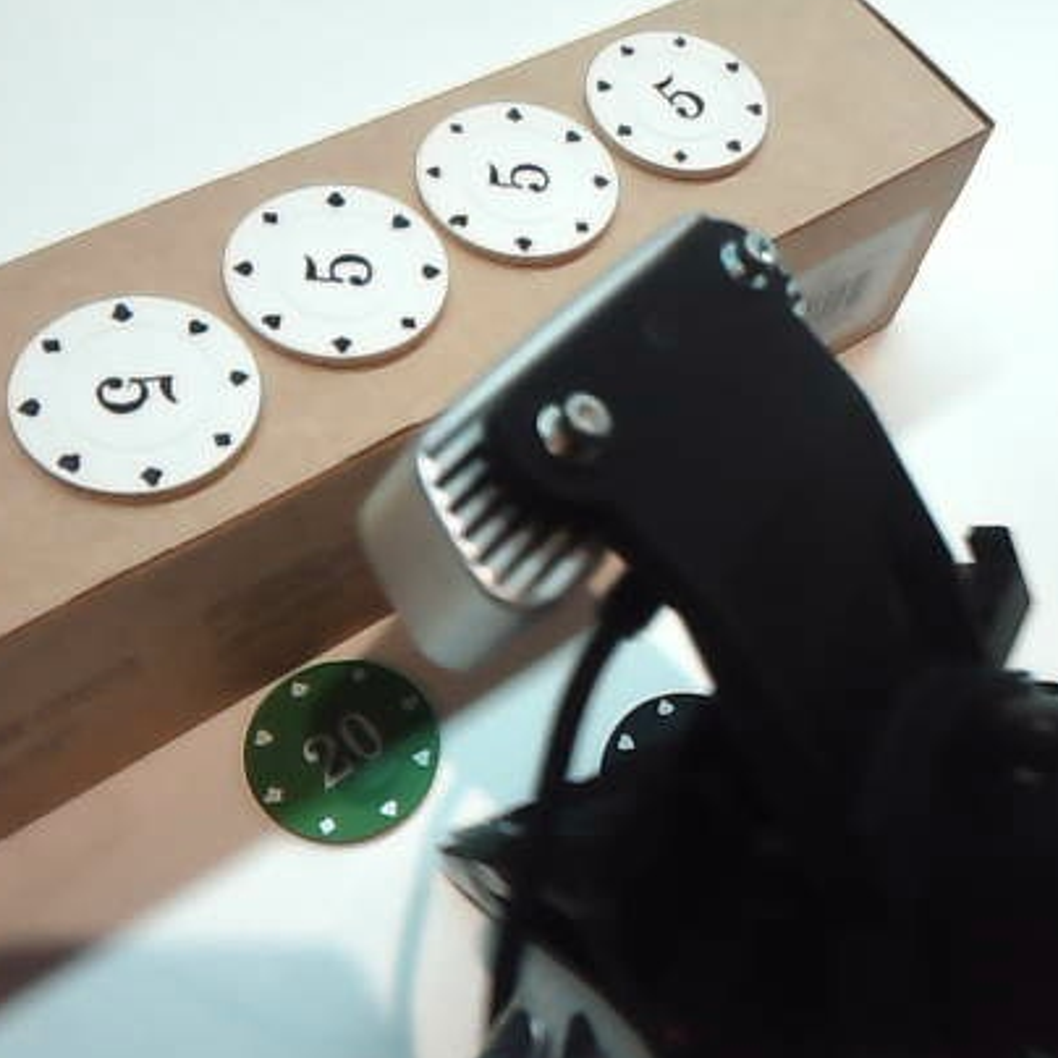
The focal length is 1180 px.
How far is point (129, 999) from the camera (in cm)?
21.9
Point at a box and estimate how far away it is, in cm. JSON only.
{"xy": [17, 629], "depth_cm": 17.8}
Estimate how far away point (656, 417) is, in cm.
12.8
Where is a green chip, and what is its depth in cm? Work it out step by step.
Position in the image: (341, 739)
Opposite edges: (244, 751), (438, 751)
Span in the image = 438 - 244 = 194 px
Actual span ≈ 3.8 cm
Depth = focal length · actual span / span in the image = 1180 · 3.8 / 194 = 23.1 cm
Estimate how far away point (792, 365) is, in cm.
14.2
